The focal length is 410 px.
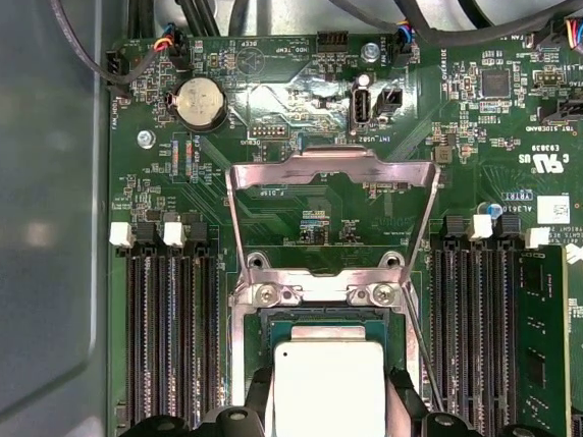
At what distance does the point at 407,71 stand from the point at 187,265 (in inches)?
4.76

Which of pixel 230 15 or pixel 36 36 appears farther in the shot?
pixel 230 15

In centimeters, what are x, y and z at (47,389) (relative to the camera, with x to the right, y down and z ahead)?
(-8.1, 5.7, 13.1)

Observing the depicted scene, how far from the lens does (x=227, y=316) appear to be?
16.4cm

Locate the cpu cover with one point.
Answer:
[335,156]

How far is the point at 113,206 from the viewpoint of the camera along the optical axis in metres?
0.17

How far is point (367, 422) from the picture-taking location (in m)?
0.14

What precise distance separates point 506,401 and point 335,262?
0.09m

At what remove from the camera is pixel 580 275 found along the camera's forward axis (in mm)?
163

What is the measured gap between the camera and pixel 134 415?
0.16 meters

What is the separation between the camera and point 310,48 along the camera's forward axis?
0.17 m

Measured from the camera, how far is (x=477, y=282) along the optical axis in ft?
0.52

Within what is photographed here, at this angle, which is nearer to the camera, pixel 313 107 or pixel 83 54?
pixel 83 54

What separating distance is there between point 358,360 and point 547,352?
0.215 feet

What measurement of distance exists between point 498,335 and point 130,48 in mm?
193

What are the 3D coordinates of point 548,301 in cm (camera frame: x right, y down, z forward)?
(8.9, 2.9, 13.8)

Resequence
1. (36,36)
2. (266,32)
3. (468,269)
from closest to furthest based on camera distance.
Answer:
(36,36), (468,269), (266,32)

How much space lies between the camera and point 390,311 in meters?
0.16
